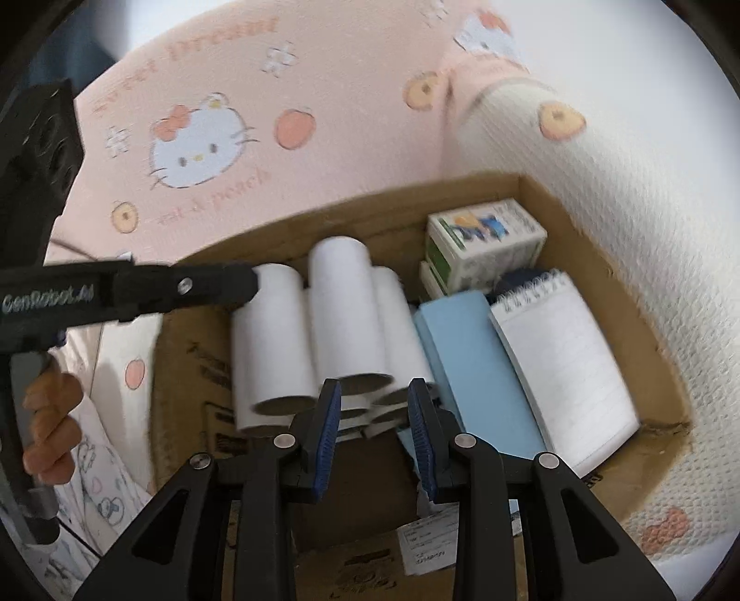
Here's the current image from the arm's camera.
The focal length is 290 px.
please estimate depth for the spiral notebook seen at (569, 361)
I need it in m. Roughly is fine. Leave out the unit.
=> 0.14
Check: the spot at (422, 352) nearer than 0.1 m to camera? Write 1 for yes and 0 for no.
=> 0
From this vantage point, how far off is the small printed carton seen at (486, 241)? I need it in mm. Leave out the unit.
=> 177
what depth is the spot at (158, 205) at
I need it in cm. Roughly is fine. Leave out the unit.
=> 38
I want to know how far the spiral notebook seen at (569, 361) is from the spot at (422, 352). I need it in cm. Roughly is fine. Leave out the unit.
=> 10
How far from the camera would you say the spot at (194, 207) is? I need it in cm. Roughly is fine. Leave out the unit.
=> 41
